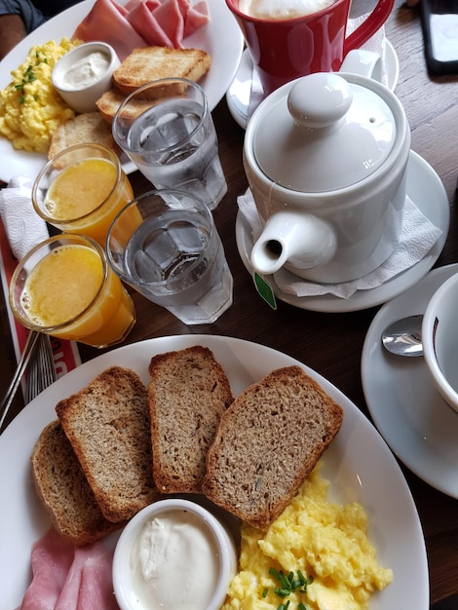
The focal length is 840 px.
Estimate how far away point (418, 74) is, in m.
0.66
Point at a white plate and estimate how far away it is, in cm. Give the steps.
Position in the image: (396, 285)
Edges: (277, 297), (448, 206)
Apparent span = sqrt((448 - 277)^2 + (297 - 206)^2) = 194 px
Real span: about 13.3 cm
Distance from the camera = focal length * real span / apparent span = 840 * 13.3 / 194 = 57.6 cm
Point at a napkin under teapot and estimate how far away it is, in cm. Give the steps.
Position in the image: (389, 269)
Edges: (252, 242), (428, 251)
Apparent span = sqrt((428 - 252)^2 + (251 - 242)^2) = 176 px
Real span: about 11.7 cm
Distance from the camera = focal length * real span / apparent span = 840 * 11.7 / 176 = 55.8 cm
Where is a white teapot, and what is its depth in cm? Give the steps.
Position in the image: (327, 173)
Edges: (314, 281), (351, 53)
Apparent span = sqrt((351 - 314)^2 + (281 - 53)^2) = 231 px
Real span: about 13.4 cm
Distance from the camera = focal length * real span / apparent span = 840 * 13.4 / 231 = 48.7 cm
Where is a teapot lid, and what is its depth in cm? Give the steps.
Position in the image: (324, 133)
Edges: (253, 150), (393, 116)
Apparent span = sqrt((393 - 253)^2 + (150 - 116)^2) = 144 px
Real span: about 8.2 cm
Distance from the camera = focal length * real span / apparent span = 840 * 8.2 / 144 = 47.8 cm
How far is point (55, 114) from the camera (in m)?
0.72
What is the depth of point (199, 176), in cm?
64.7
